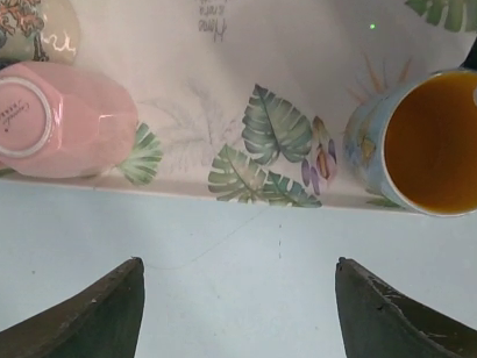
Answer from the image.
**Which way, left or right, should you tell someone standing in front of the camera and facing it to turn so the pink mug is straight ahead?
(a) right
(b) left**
(a) right

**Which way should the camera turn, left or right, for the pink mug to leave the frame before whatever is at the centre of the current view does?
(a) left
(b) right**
(b) right

